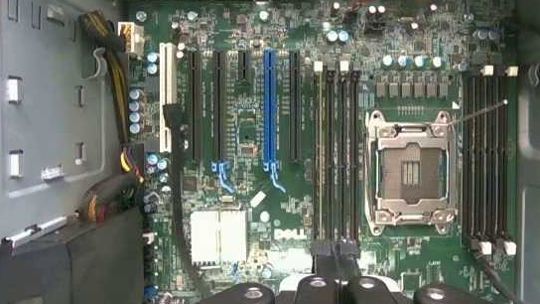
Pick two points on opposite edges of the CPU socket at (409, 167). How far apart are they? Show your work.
Real size ~ 8.3 cm
Edges: (409, 124), (410, 224)
Apparent size = sqrt((410 - 409)**2 + (224 - 124)**2) = 100 px
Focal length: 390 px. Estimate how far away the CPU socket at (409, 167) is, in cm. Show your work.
Distance = focal length * real size / apparent size = 390 * 8.3 / 100 = 32.4 cm
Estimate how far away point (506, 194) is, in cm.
32.5
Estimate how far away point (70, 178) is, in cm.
24.9
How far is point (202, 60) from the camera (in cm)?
32.0
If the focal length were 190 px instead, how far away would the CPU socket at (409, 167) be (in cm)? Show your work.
Distance = focal length * real size / apparent size = 190 * 8.3 / 100 = 15.8 cm
